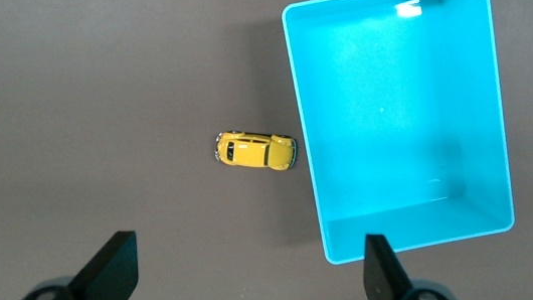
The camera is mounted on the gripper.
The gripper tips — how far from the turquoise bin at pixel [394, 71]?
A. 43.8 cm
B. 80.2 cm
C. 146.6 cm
A. 43.8 cm
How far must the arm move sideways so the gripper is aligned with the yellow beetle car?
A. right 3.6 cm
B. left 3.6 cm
B. left 3.6 cm
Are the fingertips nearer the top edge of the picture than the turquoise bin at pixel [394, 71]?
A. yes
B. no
B. no
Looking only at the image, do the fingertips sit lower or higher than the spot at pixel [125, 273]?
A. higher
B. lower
A. higher
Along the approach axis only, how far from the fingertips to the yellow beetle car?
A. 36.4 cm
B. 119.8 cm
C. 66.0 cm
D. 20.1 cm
A. 36.4 cm
